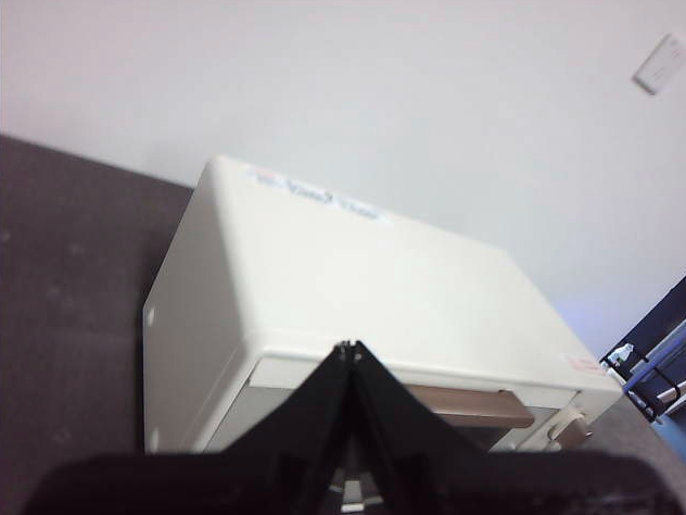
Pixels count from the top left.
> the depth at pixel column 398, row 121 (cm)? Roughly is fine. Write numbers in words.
Seventy-seven centimetres.
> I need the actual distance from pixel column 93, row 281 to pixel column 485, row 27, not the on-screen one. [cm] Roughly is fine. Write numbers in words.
Sixty-two centimetres.
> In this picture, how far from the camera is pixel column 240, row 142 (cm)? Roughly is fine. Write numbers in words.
Seventy-two centimetres.
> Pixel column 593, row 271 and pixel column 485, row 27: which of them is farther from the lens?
Pixel column 593, row 271.
